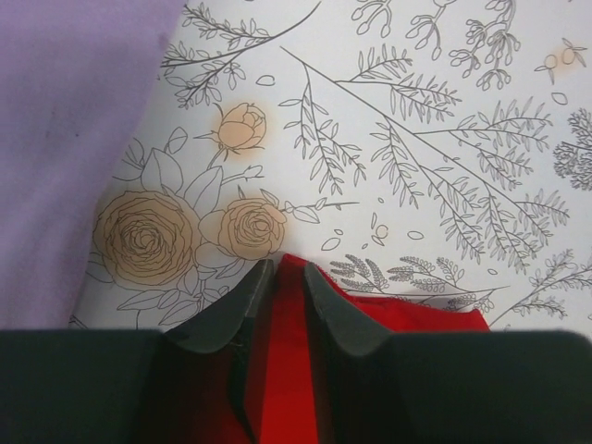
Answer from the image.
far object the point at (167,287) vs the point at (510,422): the point at (167,287)
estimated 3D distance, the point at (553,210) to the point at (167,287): 0.182 meters
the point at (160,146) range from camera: 0.135 meters
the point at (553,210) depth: 0.174 meters
